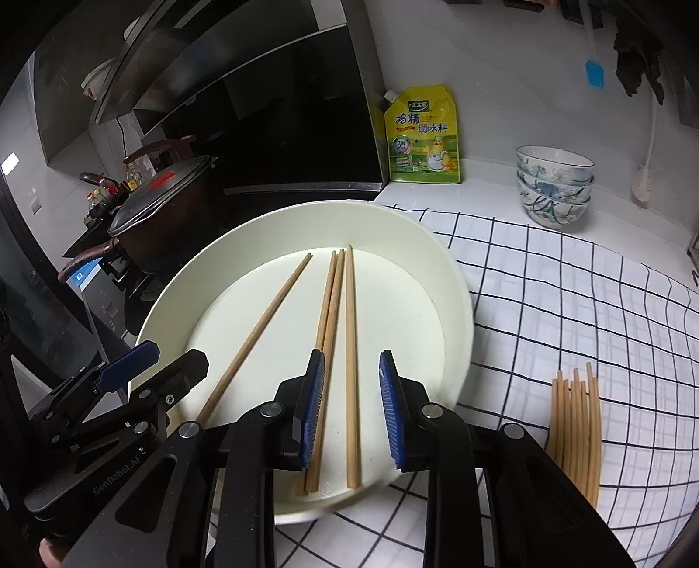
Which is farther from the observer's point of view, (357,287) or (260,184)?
(260,184)

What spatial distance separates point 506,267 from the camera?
0.263 meters

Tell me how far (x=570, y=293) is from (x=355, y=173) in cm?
38.8

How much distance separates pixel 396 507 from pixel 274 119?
587 millimetres

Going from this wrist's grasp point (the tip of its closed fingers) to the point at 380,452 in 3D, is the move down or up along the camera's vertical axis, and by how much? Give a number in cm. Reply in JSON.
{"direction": "down", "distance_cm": 6.6}

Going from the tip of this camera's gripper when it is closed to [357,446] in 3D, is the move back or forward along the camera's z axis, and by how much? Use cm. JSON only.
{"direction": "forward", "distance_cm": 3.4}

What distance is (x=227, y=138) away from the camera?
0.497 meters

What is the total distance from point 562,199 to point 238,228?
1.294ft

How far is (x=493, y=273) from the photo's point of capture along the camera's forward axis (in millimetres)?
263

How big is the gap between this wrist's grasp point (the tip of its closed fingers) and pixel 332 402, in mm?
75

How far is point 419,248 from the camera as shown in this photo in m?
0.222

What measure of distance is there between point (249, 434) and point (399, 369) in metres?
0.148

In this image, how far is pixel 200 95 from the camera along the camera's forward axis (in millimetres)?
415

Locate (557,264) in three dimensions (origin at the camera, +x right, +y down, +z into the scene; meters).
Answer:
(0.240, -0.039, 0.243)

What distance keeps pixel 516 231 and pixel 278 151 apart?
18.09 inches

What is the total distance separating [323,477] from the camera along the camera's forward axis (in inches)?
5.96

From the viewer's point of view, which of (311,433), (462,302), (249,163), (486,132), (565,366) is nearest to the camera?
(311,433)

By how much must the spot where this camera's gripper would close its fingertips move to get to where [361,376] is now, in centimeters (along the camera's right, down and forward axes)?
(0.7, 2.4, 7.0)

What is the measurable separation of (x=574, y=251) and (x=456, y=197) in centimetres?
20.6

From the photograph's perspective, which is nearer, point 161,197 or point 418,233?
point 418,233

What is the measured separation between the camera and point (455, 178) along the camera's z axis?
1.320 feet

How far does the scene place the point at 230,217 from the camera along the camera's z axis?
1.209 feet

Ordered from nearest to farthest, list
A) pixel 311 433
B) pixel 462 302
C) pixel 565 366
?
1. pixel 311 433
2. pixel 462 302
3. pixel 565 366

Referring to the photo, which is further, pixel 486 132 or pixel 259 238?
pixel 486 132

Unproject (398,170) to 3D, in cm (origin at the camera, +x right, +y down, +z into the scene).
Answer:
(8.5, -22.8, 43.7)

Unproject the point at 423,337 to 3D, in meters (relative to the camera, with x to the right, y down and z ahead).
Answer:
(0.058, 0.032, 0.209)

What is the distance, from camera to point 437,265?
19.9cm
